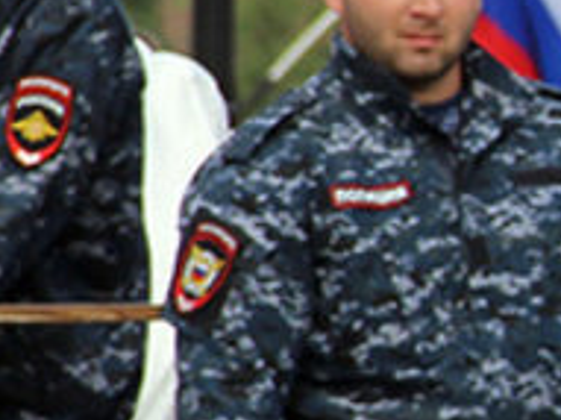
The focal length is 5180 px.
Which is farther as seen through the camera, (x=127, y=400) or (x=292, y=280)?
(x=127, y=400)

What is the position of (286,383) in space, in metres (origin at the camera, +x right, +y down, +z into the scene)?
(0.01, 0.23, 6.80)

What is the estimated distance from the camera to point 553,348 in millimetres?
6957

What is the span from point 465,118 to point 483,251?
22 centimetres

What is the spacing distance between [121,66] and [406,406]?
5.43ft

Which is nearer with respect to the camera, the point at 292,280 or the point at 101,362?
the point at 292,280

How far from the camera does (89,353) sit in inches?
328

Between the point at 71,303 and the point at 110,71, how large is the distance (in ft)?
1.23

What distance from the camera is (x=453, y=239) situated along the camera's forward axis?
6887 millimetres

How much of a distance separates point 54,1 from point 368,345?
1.55 metres

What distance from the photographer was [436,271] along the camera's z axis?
687 centimetres

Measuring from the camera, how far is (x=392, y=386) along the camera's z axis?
6.85 meters

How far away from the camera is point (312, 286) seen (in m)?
6.89

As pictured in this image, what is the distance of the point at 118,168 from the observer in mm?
8378

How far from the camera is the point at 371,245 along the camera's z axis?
6897mm

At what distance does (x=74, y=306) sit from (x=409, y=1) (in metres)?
1.24

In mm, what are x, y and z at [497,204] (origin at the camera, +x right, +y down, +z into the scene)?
(292, -8, 6959)

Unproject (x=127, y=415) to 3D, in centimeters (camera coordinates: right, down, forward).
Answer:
(-25, 34, 861)

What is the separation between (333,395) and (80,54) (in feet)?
4.83

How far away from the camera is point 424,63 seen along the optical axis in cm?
697

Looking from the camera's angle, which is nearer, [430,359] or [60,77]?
[430,359]
